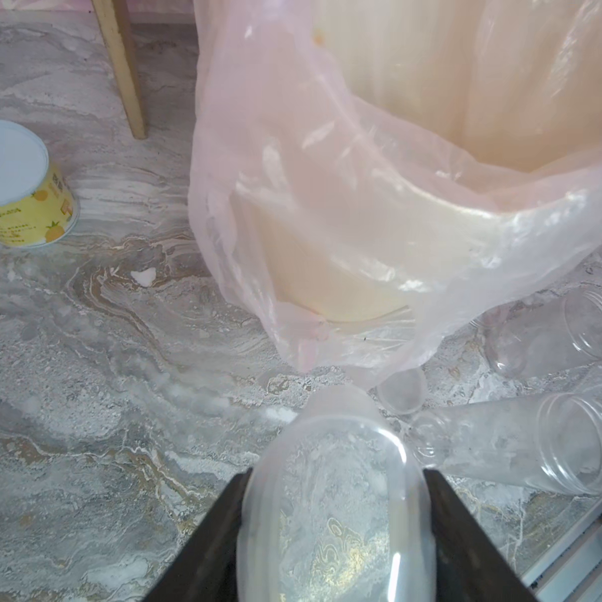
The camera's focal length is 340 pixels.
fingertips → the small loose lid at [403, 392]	27.8 centimeters.
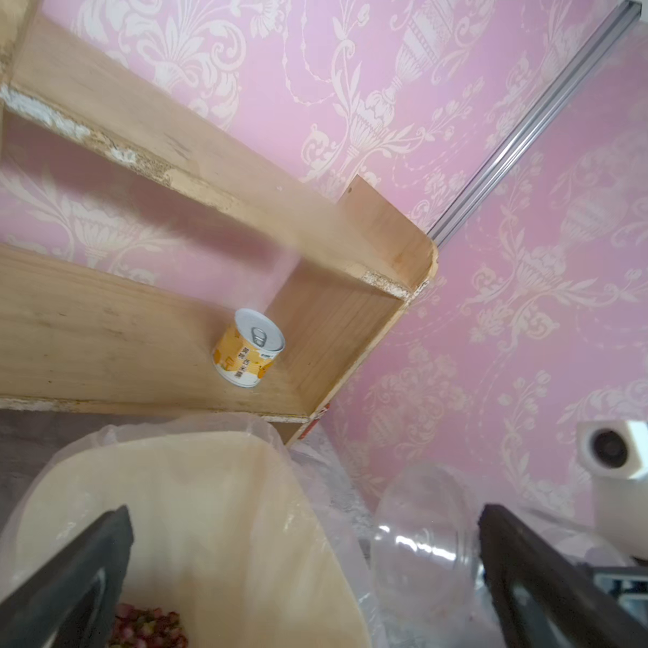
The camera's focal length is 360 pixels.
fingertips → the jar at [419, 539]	7.8 centimeters.
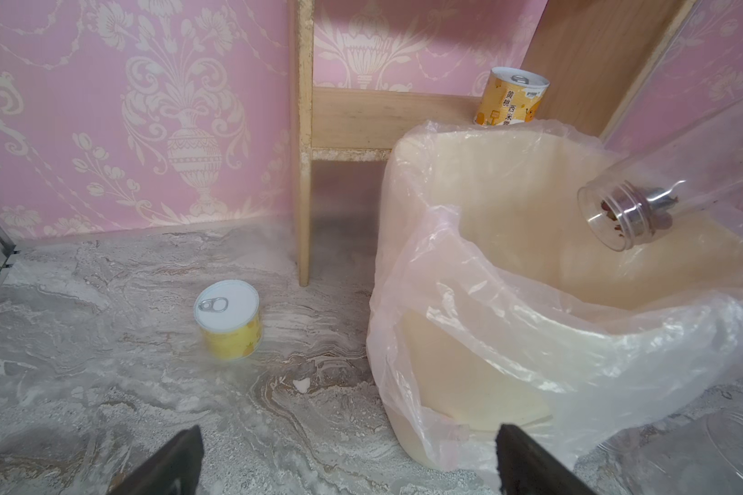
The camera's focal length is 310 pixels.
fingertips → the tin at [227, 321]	29.8 centimeters.
